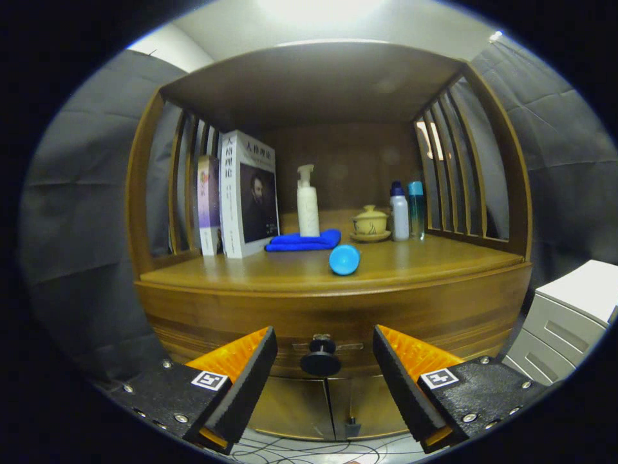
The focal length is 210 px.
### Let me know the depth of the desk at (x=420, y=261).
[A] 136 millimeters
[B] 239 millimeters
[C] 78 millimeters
B

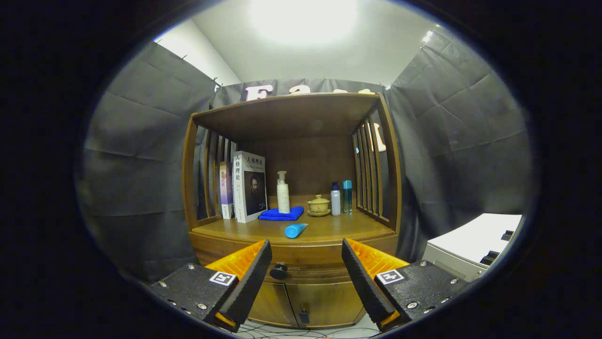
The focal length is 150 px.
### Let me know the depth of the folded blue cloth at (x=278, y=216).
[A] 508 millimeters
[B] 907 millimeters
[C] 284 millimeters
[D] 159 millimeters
A

